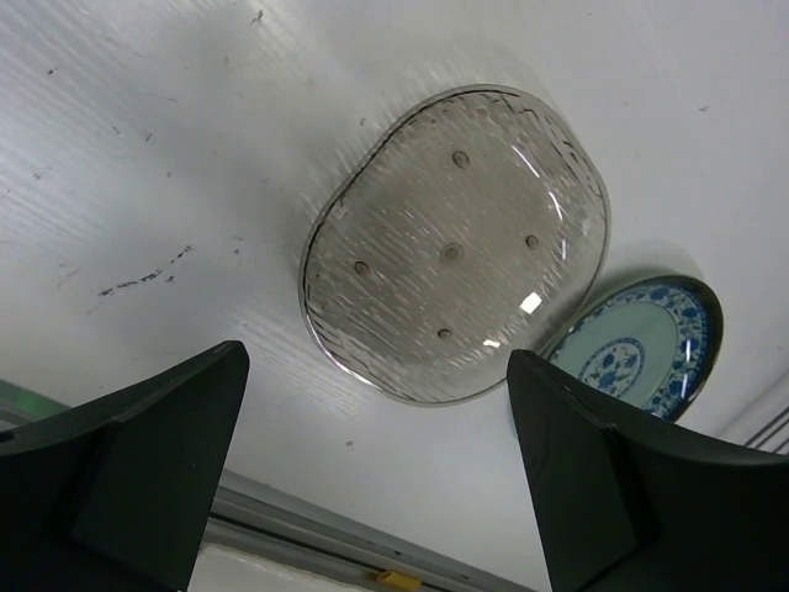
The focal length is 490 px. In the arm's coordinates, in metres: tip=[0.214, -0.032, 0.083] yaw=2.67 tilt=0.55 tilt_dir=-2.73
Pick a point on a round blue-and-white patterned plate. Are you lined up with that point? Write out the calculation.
Round blue-and-white patterned plate: at (645, 345)
Spot straight below the gripper: (319, 265)
Gap right in the picture ≈ 0.210 m
Gap up in the picture ≈ -0.085 m
Picture right, in the arm's axes = (cos(yaw), sin(yaw)) = (cos(2.67), sin(2.67)) = (-0.891, 0.454)
Picture up, in the arm's axes = (-sin(yaw), cos(yaw)) = (-0.454, -0.891)
Move = gap right × picture right + gap up × picture up = 0.210 × (-0.891, 0.454) + (-0.085) × (-0.454, -0.891) = (-0.149, 0.171) m
Goal = tip + move = (0.214, -0.032) + (-0.149, 0.171) = (0.065, 0.139) m
Length of the move = √((-0.149)² + 0.171²) = 0.227 m
Lined up (within 0.02 m)? 0.227 ≥ 0.02, so no
